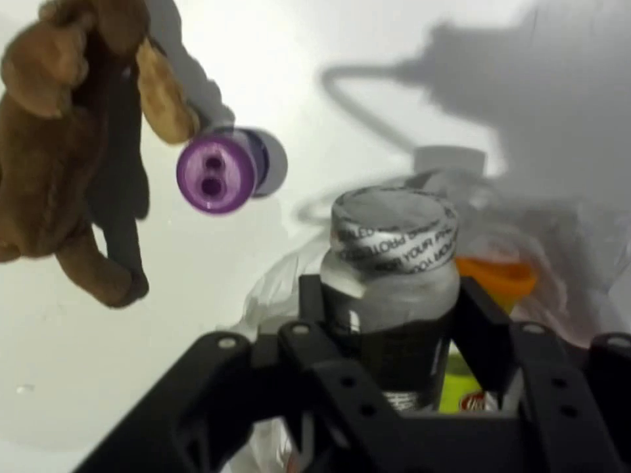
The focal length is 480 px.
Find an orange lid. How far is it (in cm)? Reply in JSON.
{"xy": [504, 278], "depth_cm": 28.1}
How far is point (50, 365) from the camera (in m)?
0.391
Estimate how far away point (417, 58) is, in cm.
29.2
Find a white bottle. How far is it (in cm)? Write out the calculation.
Position in the image: (387, 271)
Endpoints: (322, 283), (452, 308)
Apparent size = √((452 − 322)² + (308 − 283)²) = 132 px
Physical size ≈ 4.1 cm
Distance = focal length × physical size / apparent size = 480 × 4.1 / 132 = 14.9 cm
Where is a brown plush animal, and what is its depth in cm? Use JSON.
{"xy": [19, 175], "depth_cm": 25.2}
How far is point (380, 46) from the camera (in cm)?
29.2
